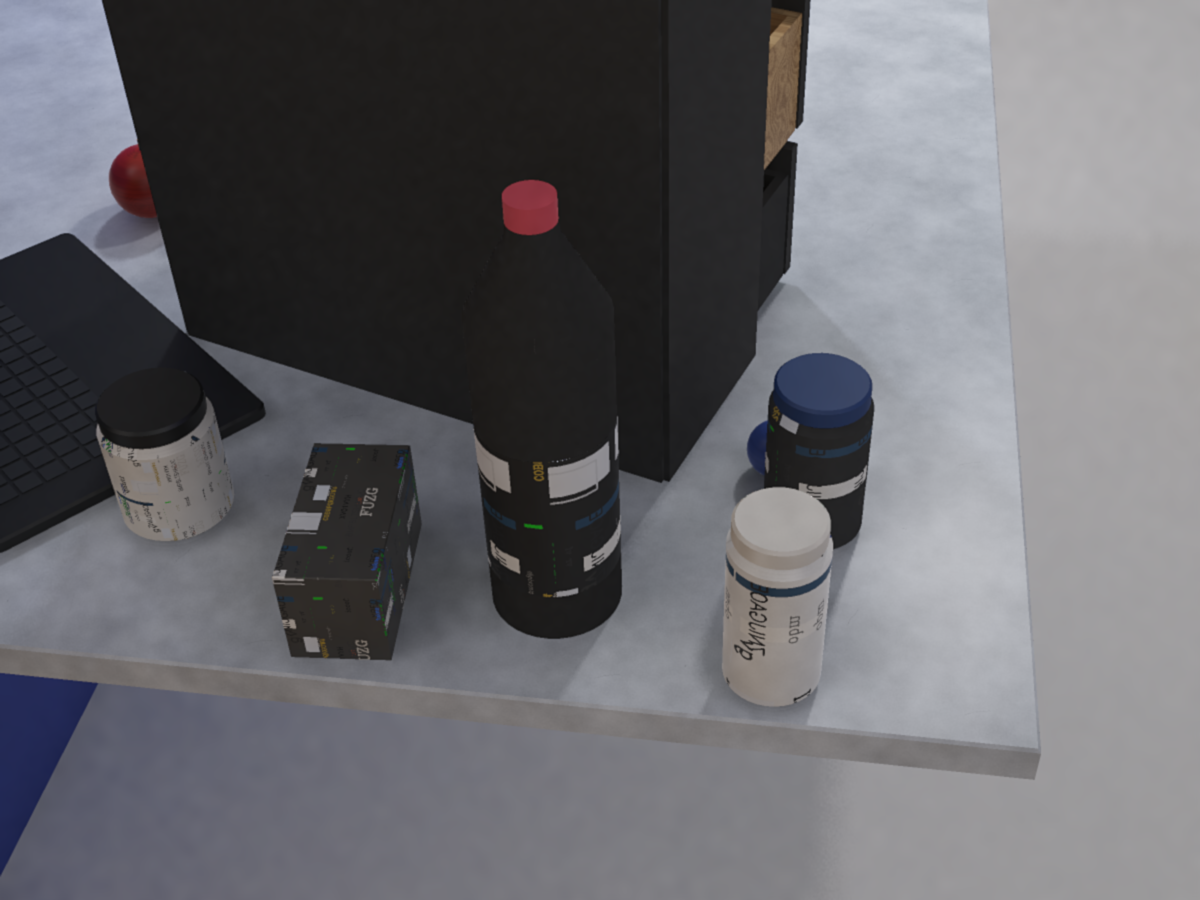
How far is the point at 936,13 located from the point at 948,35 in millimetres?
51

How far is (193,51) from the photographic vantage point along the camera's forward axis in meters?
1.079

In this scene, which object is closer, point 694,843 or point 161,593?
point 161,593

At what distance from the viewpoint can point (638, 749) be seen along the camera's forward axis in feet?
6.777

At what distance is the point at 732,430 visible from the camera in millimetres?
1172

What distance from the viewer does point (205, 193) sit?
116.4cm

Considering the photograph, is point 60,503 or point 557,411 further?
point 60,503

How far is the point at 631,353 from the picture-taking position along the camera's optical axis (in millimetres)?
1065

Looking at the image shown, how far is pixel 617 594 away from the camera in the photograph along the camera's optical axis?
40.71 inches

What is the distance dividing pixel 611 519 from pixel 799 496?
0.423 ft

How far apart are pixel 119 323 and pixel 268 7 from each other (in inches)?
14.23

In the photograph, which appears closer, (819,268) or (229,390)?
(229,390)

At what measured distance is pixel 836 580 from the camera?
3.455ft

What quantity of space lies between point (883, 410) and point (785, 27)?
0.961ft

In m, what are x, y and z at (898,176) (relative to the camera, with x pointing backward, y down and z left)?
(-1.432, -0.251, -0.274)

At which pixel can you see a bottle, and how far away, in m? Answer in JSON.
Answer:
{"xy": [545, 424], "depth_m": 0.900}

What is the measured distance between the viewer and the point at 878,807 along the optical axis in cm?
198.6

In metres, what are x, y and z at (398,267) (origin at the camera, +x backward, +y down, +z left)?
(-1.118, -0.131, 0.144)
